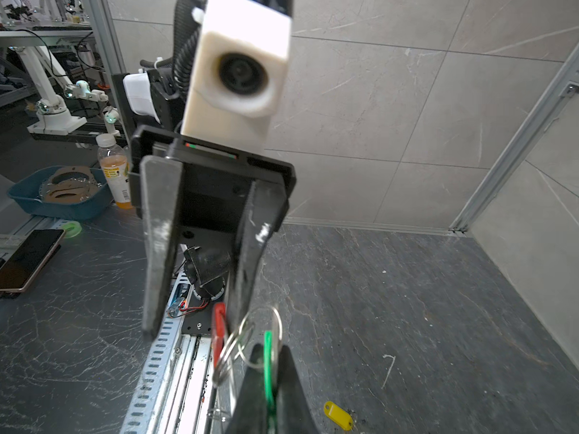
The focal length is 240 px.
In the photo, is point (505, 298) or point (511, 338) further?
point (505, 298)

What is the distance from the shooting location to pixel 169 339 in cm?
45.5

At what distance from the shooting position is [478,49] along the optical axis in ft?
1.891

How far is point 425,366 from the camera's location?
0.490m

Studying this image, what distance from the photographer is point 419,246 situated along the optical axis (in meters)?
0.741

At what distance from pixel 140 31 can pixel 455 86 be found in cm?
74.2

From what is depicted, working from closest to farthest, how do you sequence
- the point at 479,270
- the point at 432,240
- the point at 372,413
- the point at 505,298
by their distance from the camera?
1. the point at 372,413
2. the point at 505,298
3. the point at 479,270
4. the point at 432,240

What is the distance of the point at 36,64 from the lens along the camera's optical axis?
84.3 cm

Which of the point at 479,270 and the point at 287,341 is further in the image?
the point at 479,270

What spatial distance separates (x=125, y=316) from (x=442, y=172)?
89.3cm

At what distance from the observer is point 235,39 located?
0.235ft

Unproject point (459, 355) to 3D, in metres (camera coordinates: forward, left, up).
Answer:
(0.516, -0.341, -0.261)

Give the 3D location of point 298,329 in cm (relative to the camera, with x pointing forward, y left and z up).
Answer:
(50.7, -1.6, -21.9)

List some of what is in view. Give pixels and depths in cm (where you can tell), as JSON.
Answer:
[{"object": "bottle", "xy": [116, 174], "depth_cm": 62.5}, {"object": "tabletop", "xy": [411, 300], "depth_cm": 59.8}, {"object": "red sleeve", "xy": [218, 330]}, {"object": "yellow tag", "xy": [338, 415], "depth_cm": 40.7}]

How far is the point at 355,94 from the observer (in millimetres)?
618

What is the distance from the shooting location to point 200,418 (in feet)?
1.250

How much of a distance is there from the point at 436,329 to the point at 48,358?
758 mm

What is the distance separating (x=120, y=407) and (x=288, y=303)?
0.337m
